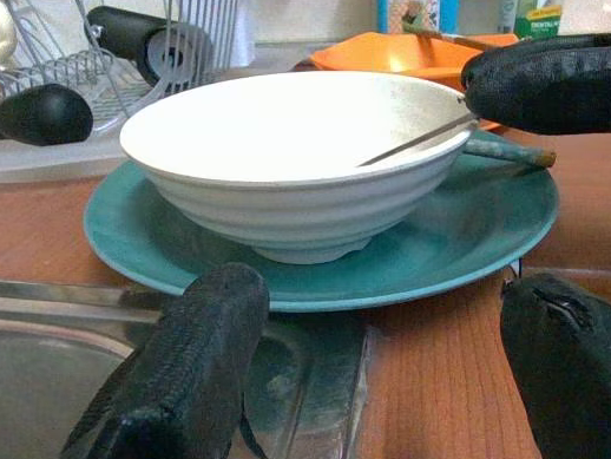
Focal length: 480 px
Looking through the camera, the spot at (516, 163) is about 24.7 centimeters away.
Looking through the camera, the spot at (461, 375) is about 16.6 centimeters away.
Looking through the camera, the spot at (600, 266) is about 22.1 centimeters away.
